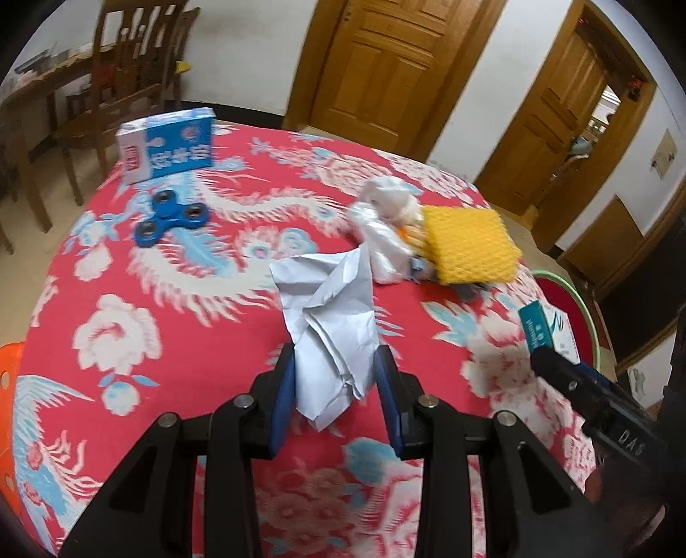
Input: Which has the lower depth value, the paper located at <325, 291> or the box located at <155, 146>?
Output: The paper
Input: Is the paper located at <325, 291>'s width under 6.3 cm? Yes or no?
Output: Yes
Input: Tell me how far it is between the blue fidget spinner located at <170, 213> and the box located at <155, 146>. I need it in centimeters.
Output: ~9.5 cm
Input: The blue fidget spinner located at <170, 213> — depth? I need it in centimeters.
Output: ~18.5 cm
